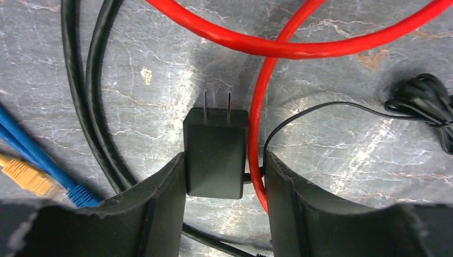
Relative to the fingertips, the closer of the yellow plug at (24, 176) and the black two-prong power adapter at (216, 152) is the black two-prong power adapter.
